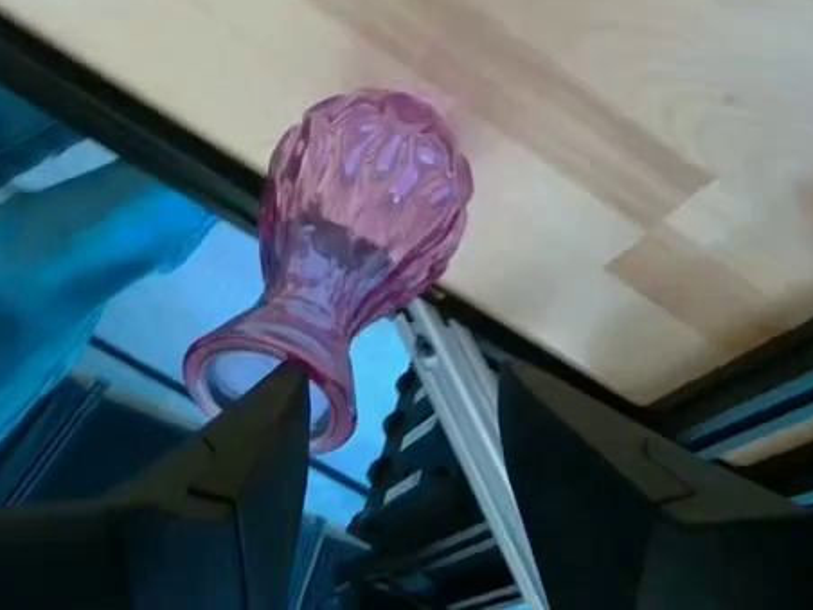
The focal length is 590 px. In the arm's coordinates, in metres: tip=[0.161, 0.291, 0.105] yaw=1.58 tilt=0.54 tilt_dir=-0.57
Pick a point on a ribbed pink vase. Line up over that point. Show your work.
Ribbed pink vase: pixel (369, 175)
Where the gripper would land: (470, 207)
Gap right in the image ≈ -0.024 m
Gap up in the image ≈ 0.010 m
Image right, in the arm's axes = (cos(yaw), sin(yaw)) = (cos(1.58), sin(1.58)) = (-0.009, 1.000)
Image up, in the arm's axes = (-sin(yaw), cos(yaw)) = (-1.000, -0.009)
Move = gap right × image right + gap up × image up = -0.024 × (-0.009, 1.000) + 0.010 × (-1.000, -0.009) = (-0.010, -0.024) m
Target = tip + move = (0.161, 0.291) + (-0.010, -0.024) = (0.151, 0.267) m
Length of the move = √((-0.010)² + (-0.024)²) = 0.026 m
Lined up before moving (within 0.02 m)? 0.026 ≥ 0.02, so no
